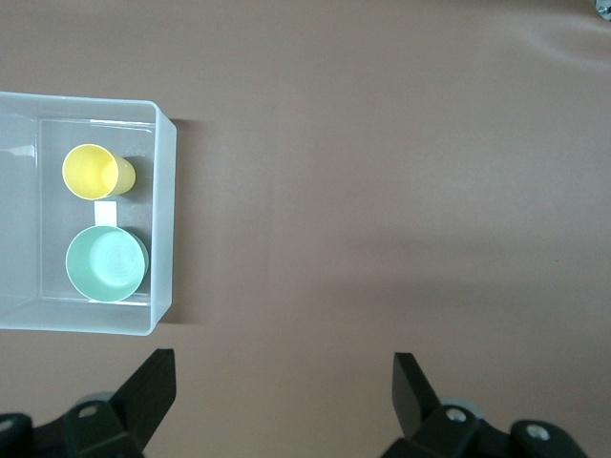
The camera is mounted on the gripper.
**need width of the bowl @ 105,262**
117mm

